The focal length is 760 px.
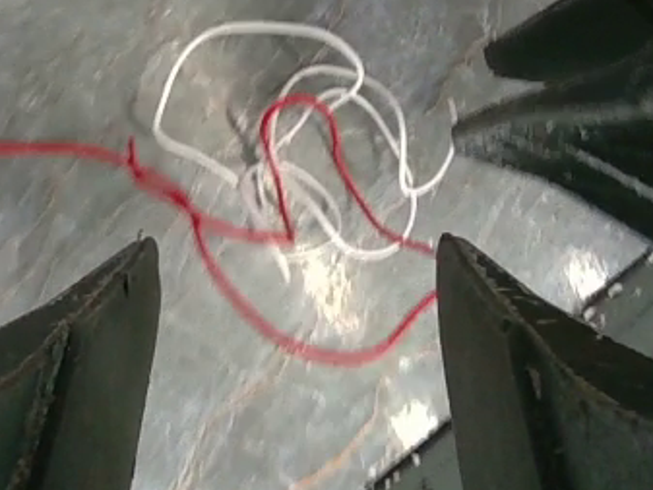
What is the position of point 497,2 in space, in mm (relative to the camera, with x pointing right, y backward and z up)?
(61, -264, 86)

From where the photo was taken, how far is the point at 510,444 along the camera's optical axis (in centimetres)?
10.0

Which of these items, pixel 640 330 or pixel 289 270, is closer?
pixel 289 270

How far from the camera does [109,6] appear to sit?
21.1 cm

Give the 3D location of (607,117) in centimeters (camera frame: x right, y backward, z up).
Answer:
(6.3, -17.0, 2.9)

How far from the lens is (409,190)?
265 millimetres

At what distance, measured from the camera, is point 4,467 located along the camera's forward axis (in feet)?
0.242

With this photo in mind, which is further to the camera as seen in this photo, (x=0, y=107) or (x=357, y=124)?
(x=357, y=124)

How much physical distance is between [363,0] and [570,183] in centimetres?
8.9

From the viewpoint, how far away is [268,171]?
24.2 centimetres

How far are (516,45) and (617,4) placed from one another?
3.6cm

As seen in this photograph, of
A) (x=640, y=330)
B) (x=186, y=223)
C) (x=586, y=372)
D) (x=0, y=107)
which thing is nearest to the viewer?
(x=586, y=372)

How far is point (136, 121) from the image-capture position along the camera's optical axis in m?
0.221

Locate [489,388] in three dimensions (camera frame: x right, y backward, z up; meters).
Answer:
(0.023, -0.109, -0.020)

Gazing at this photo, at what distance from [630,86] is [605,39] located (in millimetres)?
55

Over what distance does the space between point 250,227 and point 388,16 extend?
0.084 meters

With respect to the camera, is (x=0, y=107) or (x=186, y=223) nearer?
(x=0, y=107)

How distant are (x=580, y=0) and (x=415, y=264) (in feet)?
0.352

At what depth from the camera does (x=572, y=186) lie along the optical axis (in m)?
0.214

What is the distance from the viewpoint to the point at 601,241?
305 mm

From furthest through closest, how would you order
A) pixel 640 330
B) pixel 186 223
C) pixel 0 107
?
1. pixel 640 330
2. pixel 186 223
3. pixel 0 107

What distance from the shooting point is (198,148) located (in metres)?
0.231

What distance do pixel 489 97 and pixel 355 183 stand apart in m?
0.060
